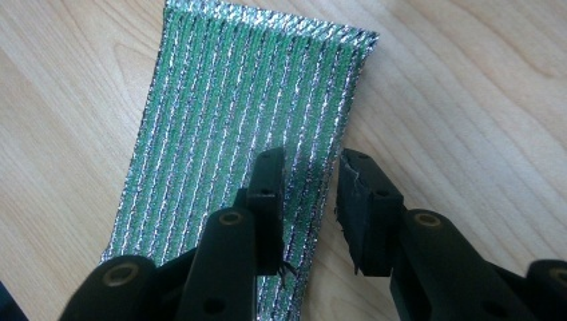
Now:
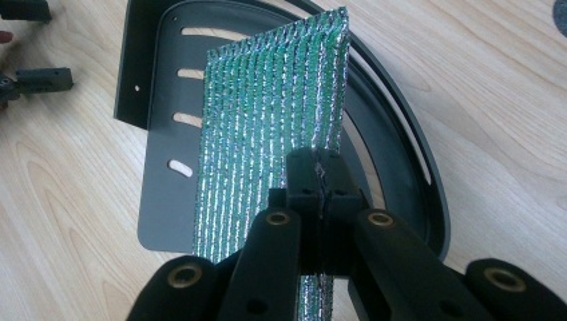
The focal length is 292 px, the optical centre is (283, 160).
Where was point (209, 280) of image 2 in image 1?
on the gripper
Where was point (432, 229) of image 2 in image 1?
out of view
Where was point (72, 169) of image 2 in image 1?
out of view
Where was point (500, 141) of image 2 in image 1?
out of view
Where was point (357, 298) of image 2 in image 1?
on the gripper
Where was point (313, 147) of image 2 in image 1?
moved
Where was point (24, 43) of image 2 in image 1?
out of view
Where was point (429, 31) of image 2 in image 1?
out of view
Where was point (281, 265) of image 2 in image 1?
on the gripper
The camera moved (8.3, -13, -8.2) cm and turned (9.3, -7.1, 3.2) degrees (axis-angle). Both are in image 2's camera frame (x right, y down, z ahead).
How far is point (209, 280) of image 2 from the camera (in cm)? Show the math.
Match in image 1: it moves with the camera, so can't triangulate
Depth by eye ~ 5.6 cm
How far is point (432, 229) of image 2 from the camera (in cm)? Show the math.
Match in image 1: out of view, so can't triangulate
Depth by eye ~ 17.8 cm
